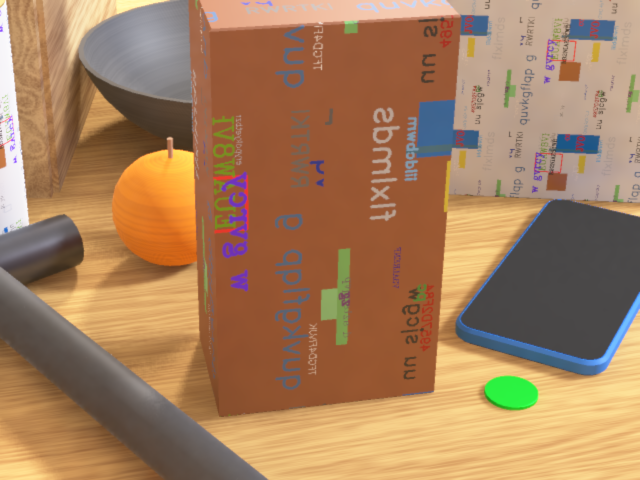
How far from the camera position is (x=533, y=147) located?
0.711m

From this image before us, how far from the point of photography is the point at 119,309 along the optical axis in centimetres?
61.9

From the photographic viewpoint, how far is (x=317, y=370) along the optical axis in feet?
1.788

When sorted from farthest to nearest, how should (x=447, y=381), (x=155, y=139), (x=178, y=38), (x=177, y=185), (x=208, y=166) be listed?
(x=178, y=38)
(x=155, y=139)
(x=177, y=185)
(x=447, y=381)
(x=208, y=166)

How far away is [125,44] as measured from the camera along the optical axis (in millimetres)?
824

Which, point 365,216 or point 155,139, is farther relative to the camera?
point 155,139

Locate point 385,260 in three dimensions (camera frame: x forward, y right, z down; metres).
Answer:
(0.526, 0.026, 0.008)

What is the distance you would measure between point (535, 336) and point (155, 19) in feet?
1.228

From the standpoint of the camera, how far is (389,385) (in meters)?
0.557

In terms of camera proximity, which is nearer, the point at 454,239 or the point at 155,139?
the point at 454,239

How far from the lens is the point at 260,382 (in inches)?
21.32

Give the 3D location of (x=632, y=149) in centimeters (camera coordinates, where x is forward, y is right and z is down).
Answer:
(70.8, 16.9, -4.9)

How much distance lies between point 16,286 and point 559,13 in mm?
306

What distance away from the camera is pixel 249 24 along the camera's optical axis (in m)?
0.468

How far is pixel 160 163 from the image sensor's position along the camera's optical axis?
63.3cm

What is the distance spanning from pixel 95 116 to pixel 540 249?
30.6 cm

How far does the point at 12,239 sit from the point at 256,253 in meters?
0.165
